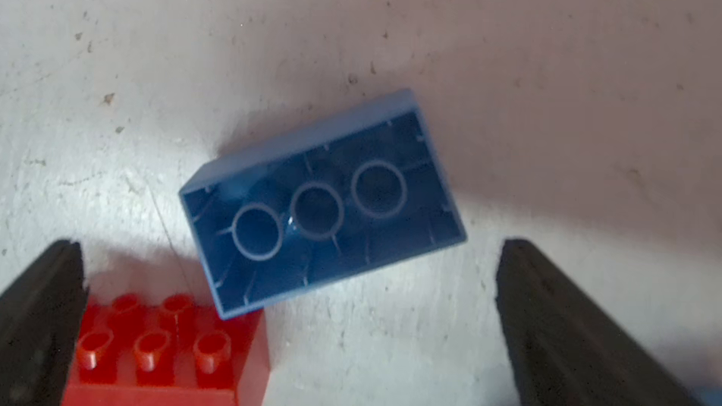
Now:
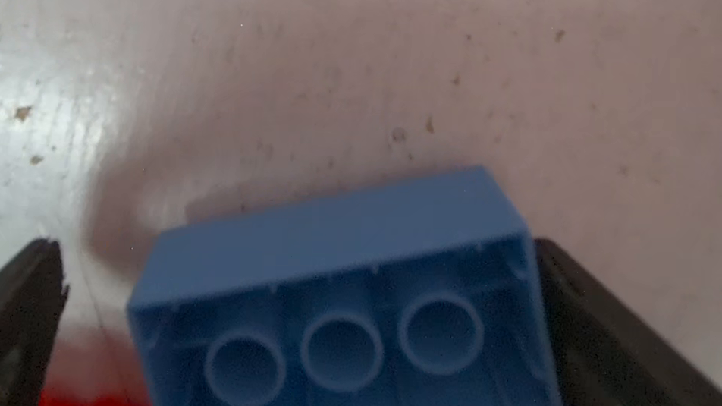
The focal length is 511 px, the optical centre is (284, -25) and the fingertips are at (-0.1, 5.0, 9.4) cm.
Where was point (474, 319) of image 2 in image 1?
[399, 176]
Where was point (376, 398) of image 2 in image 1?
[346, 242]
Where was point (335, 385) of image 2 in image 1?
[316, 235]
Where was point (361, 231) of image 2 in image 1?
[323, 135]
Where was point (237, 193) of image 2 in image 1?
[250, 135]
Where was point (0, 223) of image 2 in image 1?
[99, 177]
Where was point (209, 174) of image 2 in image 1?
[231, 122]
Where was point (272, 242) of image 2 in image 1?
[269, 152]
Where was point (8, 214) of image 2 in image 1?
[104, 170]
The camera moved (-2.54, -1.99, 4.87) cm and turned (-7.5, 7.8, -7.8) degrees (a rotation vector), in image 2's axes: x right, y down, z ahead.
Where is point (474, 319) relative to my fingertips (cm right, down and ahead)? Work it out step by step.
Match in image 1: (399, 176)
Lens distortion: small
Without the rotation = (399, 176) rotated by (7.5, -7.8, 7.8) degrees = (302, 108)
Shift in y = 108 - 319 = -211 px
Pixels from centre = 108 - (-25) = 133 px
Depth = (focal length × move down - pixels from centre × move ahead) / shift = (511 × (-1.99) - 133 × 4.87) / (-211) = (-1016.89 - 647.71) / (-211) = -1664.6 / (-211) = 7.9 cm
Right of the camera ≈ 3.0 cm
Down from the camera ≈ 5.0 cm
Offset = (right, down, depth) - fingertips = (3.0, 5.0, 7.9) - (-0.1, 5.0, 9.4) = (3.1, 0.0, -1.5) cm
Would the fingertips close on that exact spot? maybe
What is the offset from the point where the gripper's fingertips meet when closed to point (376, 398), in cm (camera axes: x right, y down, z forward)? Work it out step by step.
Match in image 1: (346, 242)
Lens distortion: small
Without the rotation = (346, 242) rotated by (7.5, -7.8, 7.8) degrees = (245, 162)
Shift in y = 162 - 398 = -236 px
Pixels from centre = 162 - (-25) = 187 px
Depth = (focal length × move down - pixels from centre × move ahead) / shift = (511 × (-1.99) - 187 × 4.87) / (-236) = (-1016.89 - 910.69) / (-236) = -1927.58 / (-236) = 8.2 cm
Right of the camera ≈ 1.5 cm
Down from the camera ≈ 6.3 cm
Offset = (right, down, depth) - fingertips = (1.5, 6.3, 8.2) - (-0.1, 5.0, 9.4) = (1.6, 1.3, -1.2) cm
Would the fingertips close on that exact spot? yes
